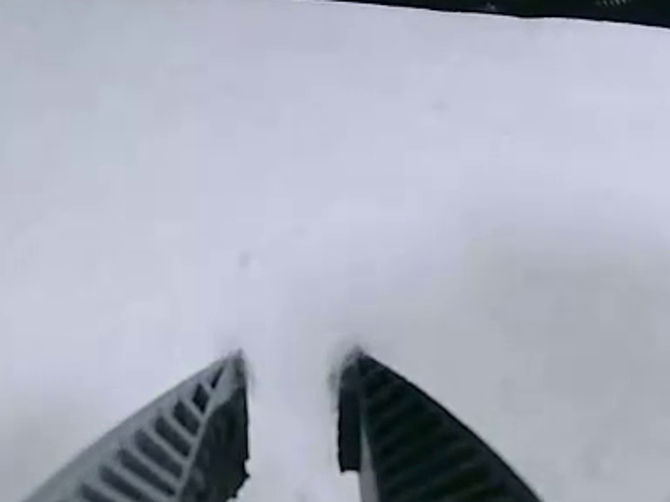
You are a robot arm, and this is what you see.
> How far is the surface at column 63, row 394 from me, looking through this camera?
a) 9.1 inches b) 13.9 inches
a
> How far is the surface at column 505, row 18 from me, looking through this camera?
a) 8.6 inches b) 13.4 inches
b
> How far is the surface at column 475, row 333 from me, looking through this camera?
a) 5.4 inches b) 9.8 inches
b
